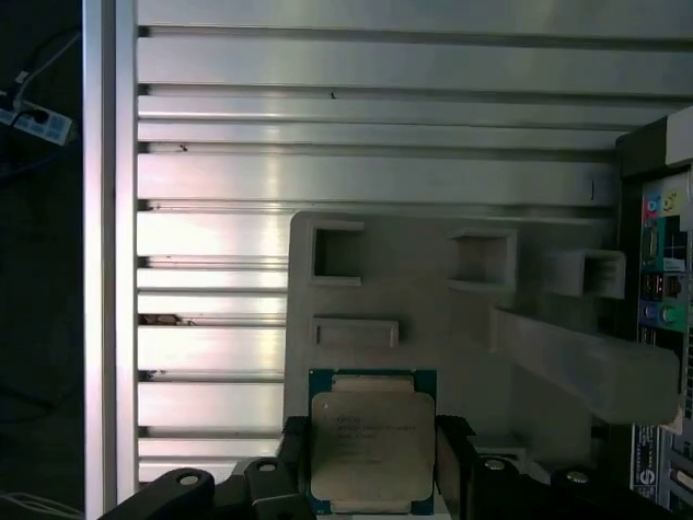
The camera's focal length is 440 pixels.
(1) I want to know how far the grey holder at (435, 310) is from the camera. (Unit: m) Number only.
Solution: 0.297
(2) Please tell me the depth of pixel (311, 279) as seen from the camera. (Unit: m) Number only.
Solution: 0.256
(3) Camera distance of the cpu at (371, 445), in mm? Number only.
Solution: 146
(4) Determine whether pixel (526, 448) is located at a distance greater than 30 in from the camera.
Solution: No.
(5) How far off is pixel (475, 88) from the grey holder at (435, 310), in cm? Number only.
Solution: 15.8
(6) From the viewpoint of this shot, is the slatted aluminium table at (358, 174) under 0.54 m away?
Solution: Yes.
